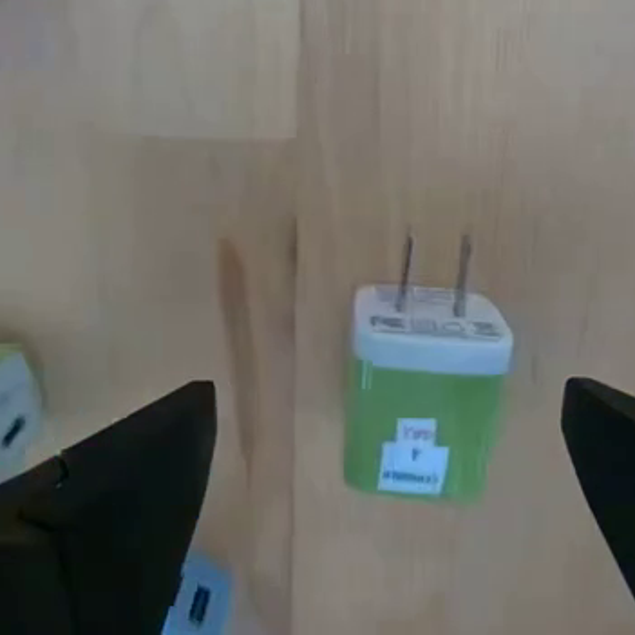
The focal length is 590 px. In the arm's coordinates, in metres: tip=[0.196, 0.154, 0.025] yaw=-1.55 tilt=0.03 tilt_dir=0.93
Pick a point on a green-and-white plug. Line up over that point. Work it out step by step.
Green-and-white plug: at (426, 409)
Where the gripper would land: (395, 387)
Gap right in the image ≈ 0.007 m
Gap up in the image ≈ -0.005 m
Image right, in the arm's axes = (cos(yaw), sin(yaw)) = (cos(-1.55), sin(-1.55)) = (0.021, -1.000)
Image up, in the arm's axes = (-sin(yaw), cos(yaw)) = (1.000, 0.021)
Move = gap right × image right + gap up × image up = 0.007 × (0.021, -1.000) + (-0.005) × (1.000, 0.021) = (-0.005, -0.007) m
Target = tip + move = (0.196, 0.154) + (-0.005, -0.007) = (0.191, 0.147) m
Length of the move = √((-0.005)² + (-0.007)²) = 0.009 m
Lined up to begin with (within 0.02 m)? 0.009 < 0.02, so yes
